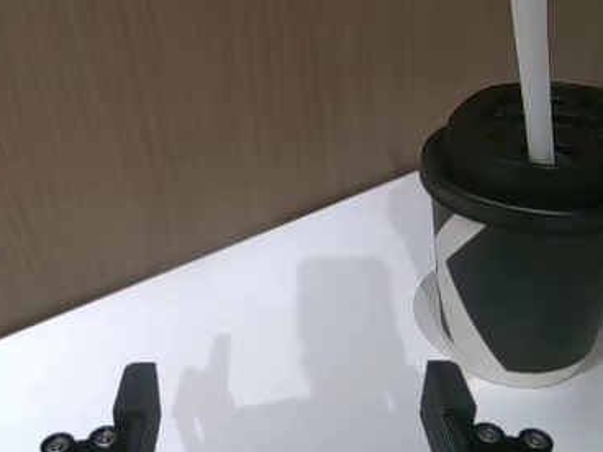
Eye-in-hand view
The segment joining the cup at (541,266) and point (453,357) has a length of 8.2 cm.
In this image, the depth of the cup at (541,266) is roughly 23.8 cm.
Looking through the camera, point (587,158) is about 23.0 cm away.
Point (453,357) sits 30.2 cm from the camera.
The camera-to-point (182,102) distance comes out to 33.6 cm.
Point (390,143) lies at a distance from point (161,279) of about 18.0 cm.
